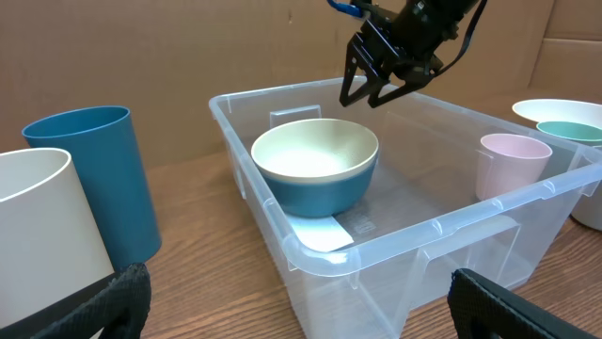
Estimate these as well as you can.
Prompt: The white cup at (55, 260), left or right of the fingertips, and how much?
Response: Laterally, the white cup at (55, 260) lies away from the gripper tips by 16.9cm to the left.

Prompt: Please find the distance between the bowl at (314, 153) and the gripper's fingertips.
Response: The distance separating the bowl at (314, 153) from the fingertips is 38.7cm.

Prompt: What's the approach-axis offset to the white cup at (55, 260) from the fingertips?
Response: Along the gripper's pointing direction, the white cup at (55, 260) lies ahead of the fingertips by 8.8cm.

